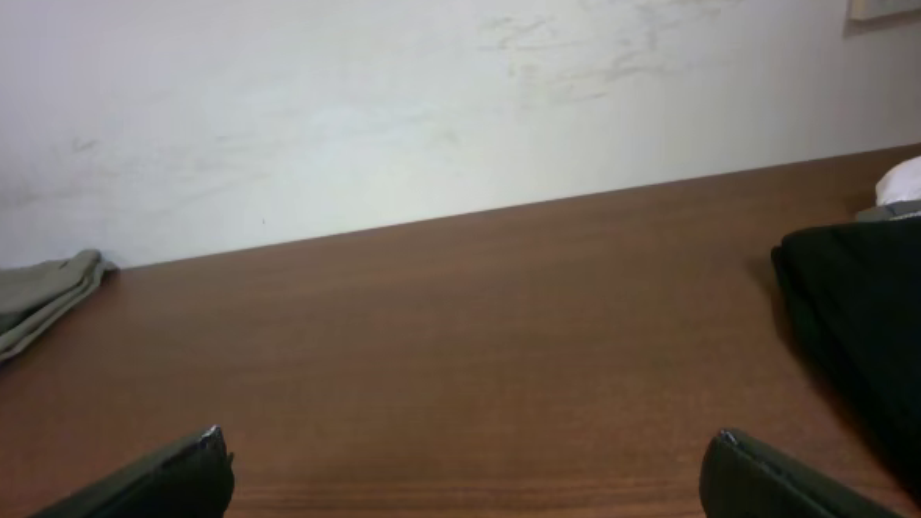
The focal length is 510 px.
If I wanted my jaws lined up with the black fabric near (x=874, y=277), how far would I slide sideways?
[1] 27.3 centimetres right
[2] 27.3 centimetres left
[1] 27.3 centimetres right
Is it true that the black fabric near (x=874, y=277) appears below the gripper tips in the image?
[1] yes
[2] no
[2] no
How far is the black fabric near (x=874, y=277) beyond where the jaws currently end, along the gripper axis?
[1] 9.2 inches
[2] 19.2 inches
[1] 9.2 inches
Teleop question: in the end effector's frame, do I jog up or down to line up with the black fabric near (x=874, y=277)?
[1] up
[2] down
[2] down
